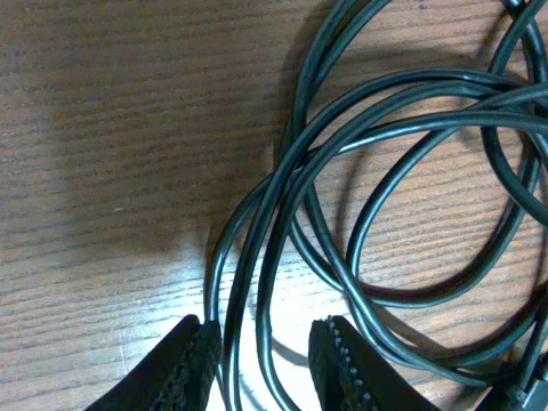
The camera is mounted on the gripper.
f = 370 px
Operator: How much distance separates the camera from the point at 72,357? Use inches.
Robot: 4.7in
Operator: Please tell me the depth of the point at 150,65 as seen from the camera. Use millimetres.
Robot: 108mm
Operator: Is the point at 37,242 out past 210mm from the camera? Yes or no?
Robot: No
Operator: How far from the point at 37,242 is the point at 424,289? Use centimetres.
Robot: 13.4cm
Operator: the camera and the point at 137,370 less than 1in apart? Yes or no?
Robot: No
